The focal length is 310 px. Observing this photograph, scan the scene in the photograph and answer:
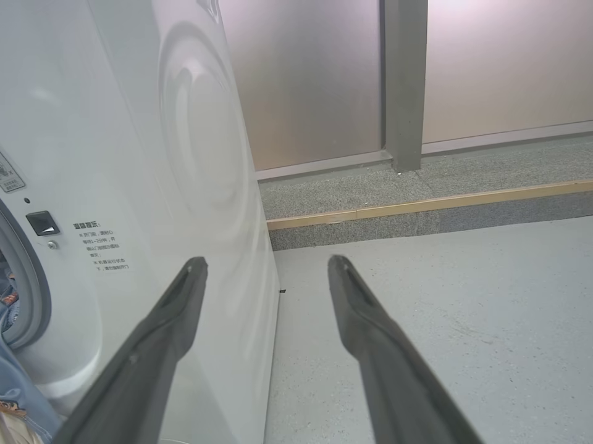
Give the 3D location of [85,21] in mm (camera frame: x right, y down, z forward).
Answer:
(-141, -136, 185)

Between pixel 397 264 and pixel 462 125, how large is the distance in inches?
25.36

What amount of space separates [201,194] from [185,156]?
53mm

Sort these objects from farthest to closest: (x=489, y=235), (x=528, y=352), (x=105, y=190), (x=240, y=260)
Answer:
(x=489, y=235) > (x=528, y=352) > (x=240, y=260) > (x=105, y=190)

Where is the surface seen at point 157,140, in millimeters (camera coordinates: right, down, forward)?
(-127, -75, 266)

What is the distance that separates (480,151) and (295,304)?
92.1 cm

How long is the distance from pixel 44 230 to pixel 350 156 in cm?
108.1

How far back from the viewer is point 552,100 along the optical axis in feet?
3.628

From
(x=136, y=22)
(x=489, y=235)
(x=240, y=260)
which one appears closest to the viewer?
(x=136, y=22)

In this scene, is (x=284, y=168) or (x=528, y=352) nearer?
(x=528, y=352)

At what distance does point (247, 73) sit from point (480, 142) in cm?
88.0

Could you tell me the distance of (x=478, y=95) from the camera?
1.109m

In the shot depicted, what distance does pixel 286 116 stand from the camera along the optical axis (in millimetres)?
1124

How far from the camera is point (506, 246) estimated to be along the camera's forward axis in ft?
2.889

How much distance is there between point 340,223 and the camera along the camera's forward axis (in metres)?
0.966

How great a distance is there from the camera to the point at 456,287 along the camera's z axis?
0.778 metres

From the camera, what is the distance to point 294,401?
1.894 ft

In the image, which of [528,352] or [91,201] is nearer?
[91,201]

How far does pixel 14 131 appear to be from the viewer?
0.618ft

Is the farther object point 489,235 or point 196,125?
point 489,235

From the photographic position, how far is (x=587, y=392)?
525 mm

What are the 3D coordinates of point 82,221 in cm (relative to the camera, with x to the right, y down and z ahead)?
(-17.0, 0.0, 22.5)

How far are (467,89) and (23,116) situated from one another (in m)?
1.265
